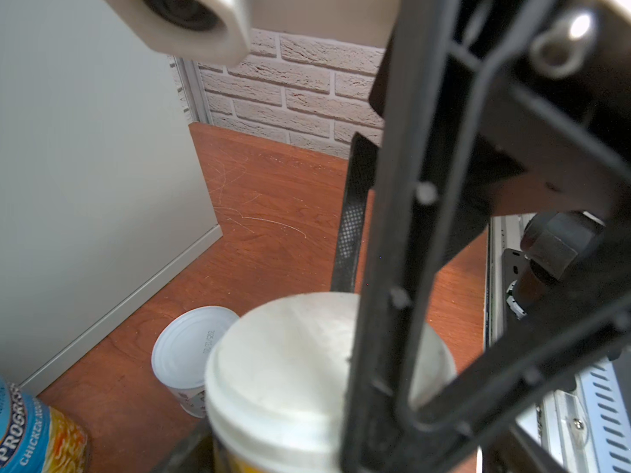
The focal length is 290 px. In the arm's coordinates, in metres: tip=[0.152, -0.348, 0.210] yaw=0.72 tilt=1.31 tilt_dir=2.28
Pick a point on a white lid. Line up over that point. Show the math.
White lid: pixel (281, 425)
Where the gripper would land: (353, 419)
Gap right in the picture ~ -0.016 m
Gap up in the picture ~ -0.015 m
Picture right, in the arm's axes = (cos(yaw), sin(yaw)) = (cos(0.72), sin(0.72)) = (0.752, 0.659)
Picture up, in the arm's axes = (-sin(yaw), cos(yaw)) = (-0.659, 0.752)
Move = gap right * picture right + gap up * picture up = -0.016 * (0.752, 0.659) + (-0.015) * (-0.659, 0.752) = (-0.002, -0.022) m
Goal = tip + move = (0.152, -0.348) + (-0.002, -0.022) = (0.150, -0.370) m
Distance to move = sqrt((-0.002)**2 + (-0.022)**2) = 0.022 m
Lined up to begin with (within 0.02 m)? 0.022 >= 0.02, so no
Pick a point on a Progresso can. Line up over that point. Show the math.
Progresso can: pixel (17, 447)
Where the gripper would land: (353, 419)
Gap right in the picture ~ -0.209 m
Gap up in the picture ~ 0.025 m, ignoring height (the point only appears below the landing spot because of the viewpoint)
Picture right, in the arm's axes = (cos(yaw), sin(yaw)) = (cos(0.72), sin(0.72)) = (0.752, 0.659)
Picture up, in the arm's axes = (-sin(yaw), cos(yaw)) = (-0.659, 0.752)
Move = gap right * picture right + gap up * picture up = -0.209 * (0.752, 0.659) + 0.025 * (-0.659, 0.752) = (-0.174, -0.119) m
Goal = tip + move = (0.152, -0.348) + (-0.174, -0.119) = (-0.022, -0.467) m
Distance to move = sqrt((-0.174)**2 + (-0.119)**2) = 0.211 m
Lined up to begin with (within 0.02 m)? 0.211 >= 0.02, so no
